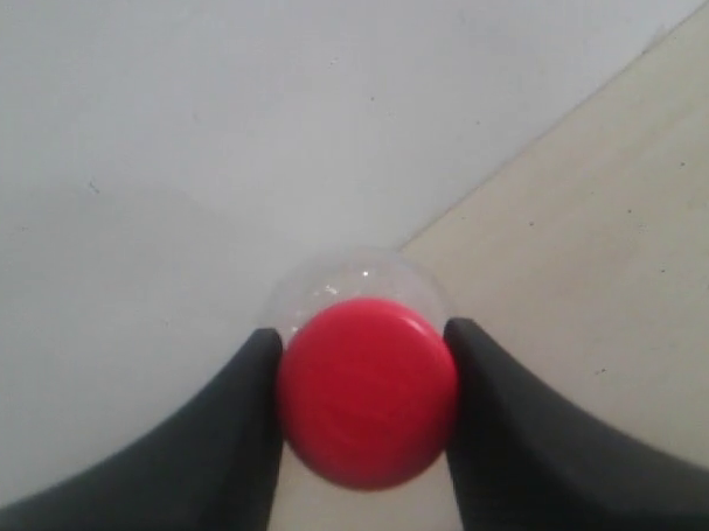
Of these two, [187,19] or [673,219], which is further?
[673,219]

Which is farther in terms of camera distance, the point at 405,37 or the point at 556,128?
the point at 556,128

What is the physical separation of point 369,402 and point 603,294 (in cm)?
26.1

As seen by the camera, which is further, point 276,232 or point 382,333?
point 276,232

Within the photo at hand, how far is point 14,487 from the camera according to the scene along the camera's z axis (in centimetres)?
32.0

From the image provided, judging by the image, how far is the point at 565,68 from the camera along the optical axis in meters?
0.373

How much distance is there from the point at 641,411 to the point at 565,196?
0.146 m

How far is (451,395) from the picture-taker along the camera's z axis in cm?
11.1

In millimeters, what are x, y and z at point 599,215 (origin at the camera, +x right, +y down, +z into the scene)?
(152, -31, 357)

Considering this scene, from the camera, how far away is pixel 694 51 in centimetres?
38.7

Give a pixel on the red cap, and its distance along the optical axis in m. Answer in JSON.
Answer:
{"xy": [367, 389], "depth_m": 0.107}

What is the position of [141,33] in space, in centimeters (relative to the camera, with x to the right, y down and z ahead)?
(-9.4, -10.3, 25.1)

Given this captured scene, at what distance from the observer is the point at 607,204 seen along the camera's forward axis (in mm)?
358

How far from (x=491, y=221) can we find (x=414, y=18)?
5.93 inches

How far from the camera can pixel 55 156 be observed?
272 mm

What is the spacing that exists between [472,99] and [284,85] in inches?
4.97

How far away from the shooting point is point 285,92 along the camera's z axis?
0.979ft

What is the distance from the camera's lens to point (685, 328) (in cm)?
29.8
